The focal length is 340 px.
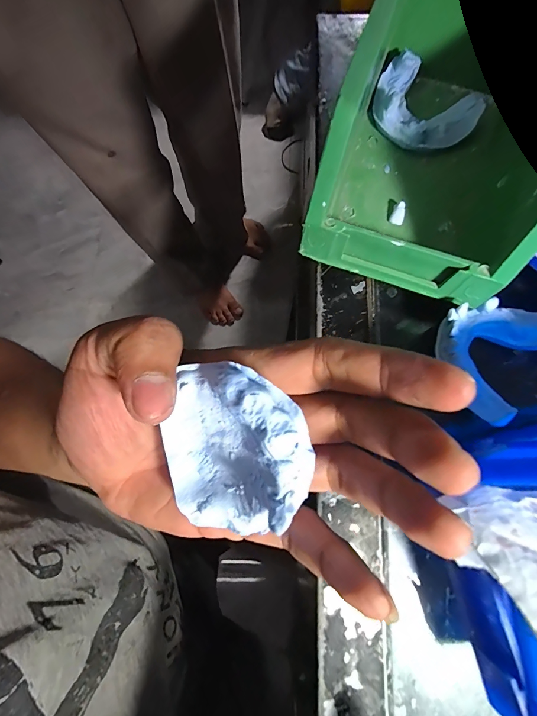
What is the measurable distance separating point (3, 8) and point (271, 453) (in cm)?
48.9

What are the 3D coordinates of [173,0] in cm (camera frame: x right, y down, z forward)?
(-10.5, -39.4, 37.3)

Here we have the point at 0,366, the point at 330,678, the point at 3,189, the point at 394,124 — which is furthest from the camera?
the point at 3,189

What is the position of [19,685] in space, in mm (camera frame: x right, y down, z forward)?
(-118, 155, 160)

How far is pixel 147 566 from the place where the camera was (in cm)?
30.1

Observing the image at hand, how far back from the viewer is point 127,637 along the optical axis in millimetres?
247

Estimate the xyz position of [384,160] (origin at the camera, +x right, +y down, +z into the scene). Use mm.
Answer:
(74, -126, 215)

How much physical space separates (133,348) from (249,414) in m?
0.045

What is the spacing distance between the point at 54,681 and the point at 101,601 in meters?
0.046

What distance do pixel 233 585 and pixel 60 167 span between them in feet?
4.089

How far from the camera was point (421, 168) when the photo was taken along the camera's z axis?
216 mm

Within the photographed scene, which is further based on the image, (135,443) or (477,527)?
(135,443)

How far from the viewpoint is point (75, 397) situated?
0.131 meters

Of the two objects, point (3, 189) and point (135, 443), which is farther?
point (3, 189)

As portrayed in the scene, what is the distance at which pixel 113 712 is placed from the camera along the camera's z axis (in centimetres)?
21.8

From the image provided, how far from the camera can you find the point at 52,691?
0.588ft

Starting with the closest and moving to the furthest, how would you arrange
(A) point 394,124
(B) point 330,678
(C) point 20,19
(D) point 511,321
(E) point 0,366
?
1. (B) point 330,678
2. (D) point 511,321
3. (A) point 394,124
4. (E) point 0,366
5. (C) point 20,19

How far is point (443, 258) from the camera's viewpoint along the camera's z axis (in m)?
0.164

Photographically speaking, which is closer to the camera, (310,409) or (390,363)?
(390,363)

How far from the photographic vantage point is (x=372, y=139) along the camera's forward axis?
0.219 m

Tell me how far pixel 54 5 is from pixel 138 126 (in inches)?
7.08

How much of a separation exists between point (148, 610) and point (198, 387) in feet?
0.829

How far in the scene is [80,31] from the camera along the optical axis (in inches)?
14.19
